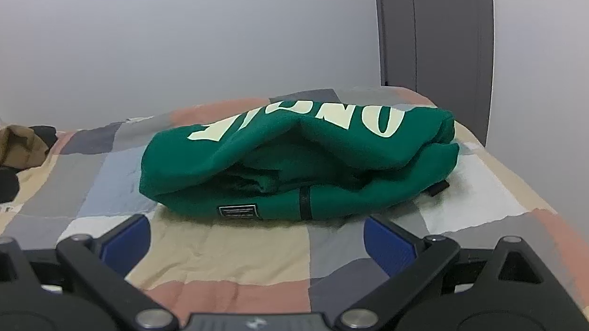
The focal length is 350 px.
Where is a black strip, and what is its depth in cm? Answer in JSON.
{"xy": [306, 213], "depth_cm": 46.9}
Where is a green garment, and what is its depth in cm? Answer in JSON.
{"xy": [303, 158], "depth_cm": 48.0}
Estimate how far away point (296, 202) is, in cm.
47.1
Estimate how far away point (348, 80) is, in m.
1.971
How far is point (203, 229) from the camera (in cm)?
50.9
